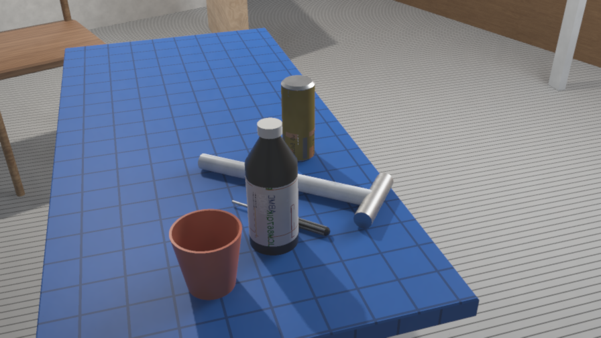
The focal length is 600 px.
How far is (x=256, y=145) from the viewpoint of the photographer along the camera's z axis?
720 millimetres

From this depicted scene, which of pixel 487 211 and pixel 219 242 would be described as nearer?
pixel 219 242

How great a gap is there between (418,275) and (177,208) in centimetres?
35.9

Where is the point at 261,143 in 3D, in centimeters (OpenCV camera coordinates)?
(-4.6, -3.0, 71.3)

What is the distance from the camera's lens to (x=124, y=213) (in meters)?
0.86

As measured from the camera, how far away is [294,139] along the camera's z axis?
3.121 feet

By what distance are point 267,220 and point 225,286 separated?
97 millimetres

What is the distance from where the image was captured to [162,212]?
86.0 cm

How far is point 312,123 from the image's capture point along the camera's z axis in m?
0.95

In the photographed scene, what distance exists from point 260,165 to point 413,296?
0.787ft

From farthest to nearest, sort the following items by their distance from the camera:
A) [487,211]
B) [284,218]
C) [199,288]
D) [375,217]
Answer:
[487,211] > [375,217] > [284,218] > [199,288]

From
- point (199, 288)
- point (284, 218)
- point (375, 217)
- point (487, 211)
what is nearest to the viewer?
point (199, 288)

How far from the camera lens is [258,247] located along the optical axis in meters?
0.78

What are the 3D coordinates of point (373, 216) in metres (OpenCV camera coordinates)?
(0.101, 0.066, 0.819)

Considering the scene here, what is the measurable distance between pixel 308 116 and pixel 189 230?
30.4 centimetres

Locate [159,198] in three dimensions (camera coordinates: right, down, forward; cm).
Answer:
(-21.1, 4.5, 88.9)

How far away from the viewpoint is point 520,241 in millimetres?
1865

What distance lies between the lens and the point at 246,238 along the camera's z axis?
0.81 metres

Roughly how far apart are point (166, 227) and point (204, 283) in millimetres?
168

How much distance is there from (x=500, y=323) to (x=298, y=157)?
90.9 cm

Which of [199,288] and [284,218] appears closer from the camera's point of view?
[199,288]

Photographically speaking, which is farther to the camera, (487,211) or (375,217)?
(487,211)

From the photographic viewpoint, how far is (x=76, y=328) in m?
0.67
